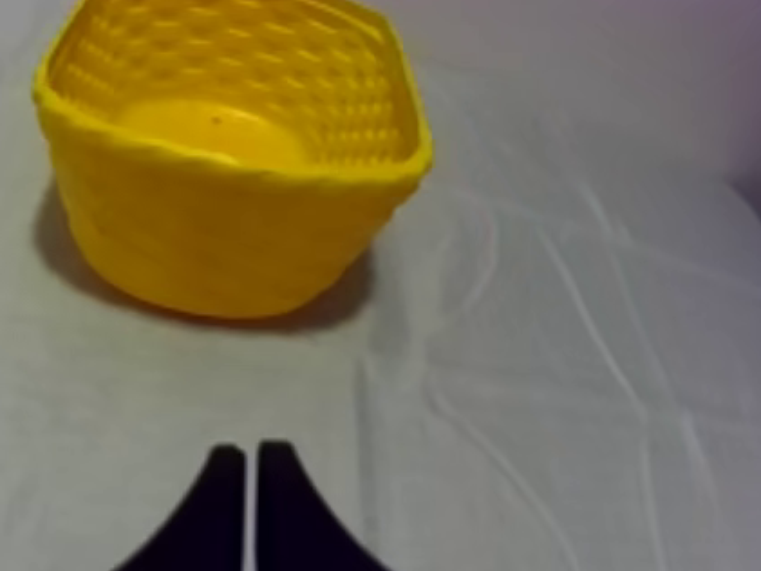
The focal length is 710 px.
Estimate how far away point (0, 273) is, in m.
0.325
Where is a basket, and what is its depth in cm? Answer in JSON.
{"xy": [235, 123], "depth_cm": 45.3}
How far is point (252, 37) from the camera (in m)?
0.426
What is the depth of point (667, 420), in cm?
39.2
